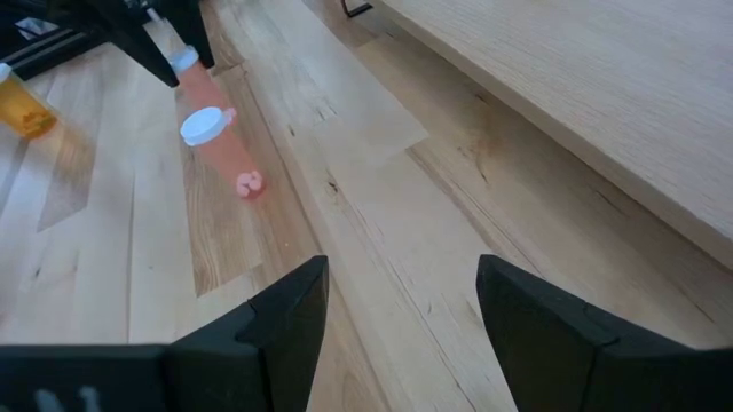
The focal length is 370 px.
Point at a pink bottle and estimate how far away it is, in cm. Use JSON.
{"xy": [207, 133], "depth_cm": 21.6}
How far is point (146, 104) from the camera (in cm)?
40.2
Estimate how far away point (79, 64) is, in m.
0.549
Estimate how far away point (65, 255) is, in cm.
27.8
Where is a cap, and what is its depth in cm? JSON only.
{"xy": [6, 69], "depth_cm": 39.3}
